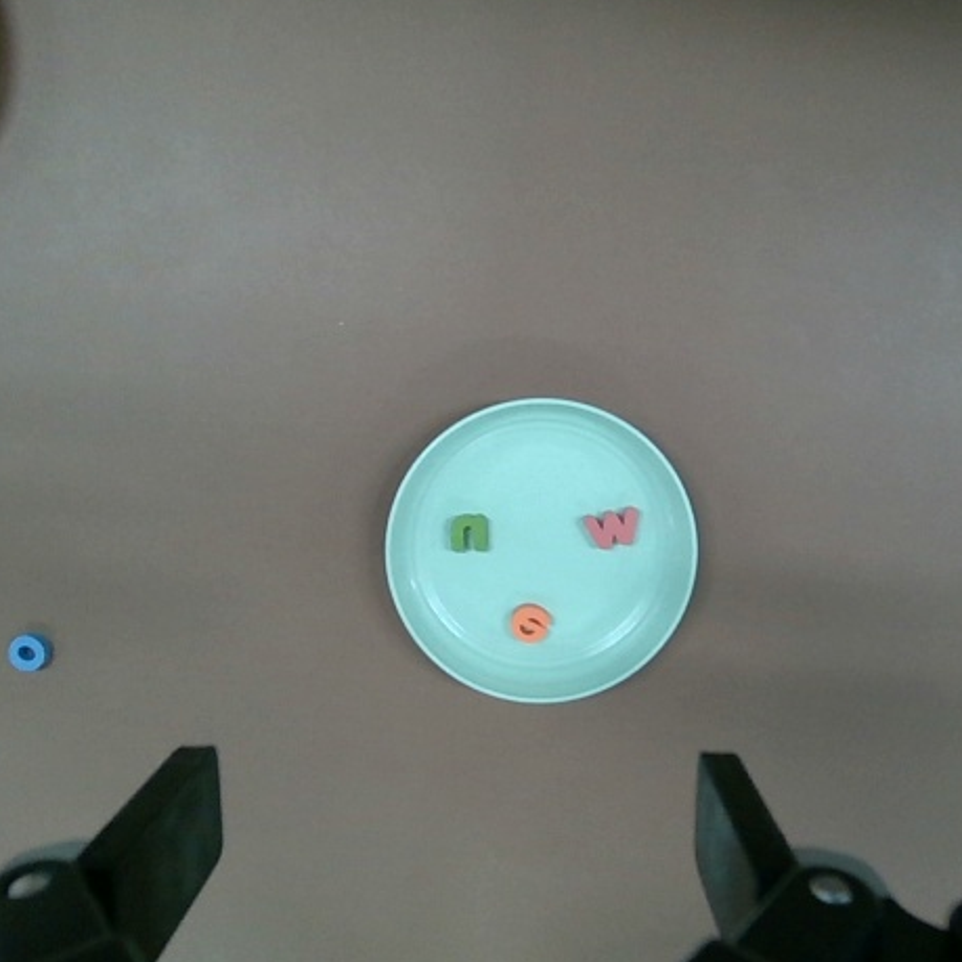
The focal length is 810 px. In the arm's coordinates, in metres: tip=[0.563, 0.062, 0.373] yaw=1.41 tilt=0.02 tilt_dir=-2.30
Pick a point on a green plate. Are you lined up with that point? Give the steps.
Green plate: pixel (548, 460)
Going straight down, the gripper lands at: (504, 505)
Offset right in the image ≈ 0.029 m
Offset up in the image ≈ 0.030 m
Image right, in the arm's axes = (cos(yaw), sin(yaw)) = (cos(1.41), sin(1.41)) = (0.160, 0.987)
Image up, in the arm's axes = (-sin(yaw), cos(yaw)) = (-0.987, 0.160)
Move = offset right × image right + offset up × image up = 0.029 × (0.160, 0.987) + 0.030 × (-0.987, 0.160) = (-0.025, 0.033) m
Goal = tip + move = (0.563, 0.062) + (-0.025, 0.033) = (0.538, 0.095) m
Distance to move = √((-0.025)² + 0.033²) = 0.041 m
Lined up (within 0.02 m)? 0.041 ≥ 0.02, so no
